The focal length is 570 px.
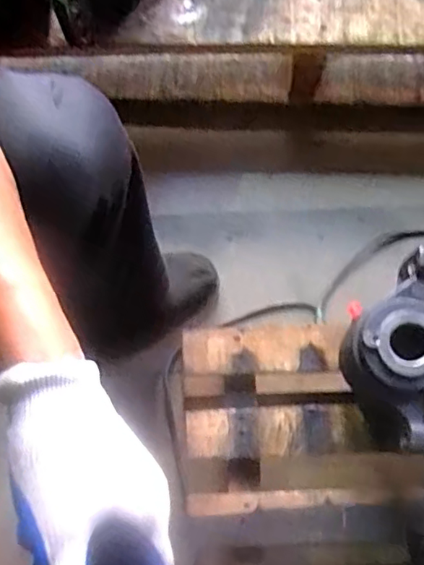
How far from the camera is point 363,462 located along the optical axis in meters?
0.724

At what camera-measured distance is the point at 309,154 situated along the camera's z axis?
92.3 cm

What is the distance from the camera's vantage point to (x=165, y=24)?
0.820m

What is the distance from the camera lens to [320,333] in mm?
701

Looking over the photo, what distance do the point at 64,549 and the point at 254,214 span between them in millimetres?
691

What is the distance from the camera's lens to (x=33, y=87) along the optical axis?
0.383m

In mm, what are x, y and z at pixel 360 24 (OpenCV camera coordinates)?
(200, -342, 829)

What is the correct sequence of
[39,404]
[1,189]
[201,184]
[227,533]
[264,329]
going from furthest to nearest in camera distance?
[201,184], [264,329], [227,533], [1,189], [39,404]

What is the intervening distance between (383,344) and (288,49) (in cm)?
43.7

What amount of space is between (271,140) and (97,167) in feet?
1.870

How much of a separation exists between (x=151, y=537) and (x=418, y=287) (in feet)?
1.550

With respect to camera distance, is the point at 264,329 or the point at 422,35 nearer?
the point at 264,329

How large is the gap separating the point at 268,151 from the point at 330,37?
17.6 centimetres

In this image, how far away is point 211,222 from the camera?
2.889ft

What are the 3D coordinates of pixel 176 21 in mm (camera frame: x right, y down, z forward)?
(-48, -344, 822)

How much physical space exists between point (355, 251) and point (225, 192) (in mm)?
218

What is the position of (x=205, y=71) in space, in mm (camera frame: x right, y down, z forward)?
(-10, -315, 921)

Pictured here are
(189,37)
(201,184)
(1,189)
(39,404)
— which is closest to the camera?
(39,404)

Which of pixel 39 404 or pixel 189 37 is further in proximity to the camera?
pixel 189 37

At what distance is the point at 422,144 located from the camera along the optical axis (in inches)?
35.87

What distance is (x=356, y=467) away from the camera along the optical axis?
0.726 m

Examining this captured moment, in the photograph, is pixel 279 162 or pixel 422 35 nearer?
pixel 422 35

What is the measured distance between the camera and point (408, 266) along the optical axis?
0.673 meters
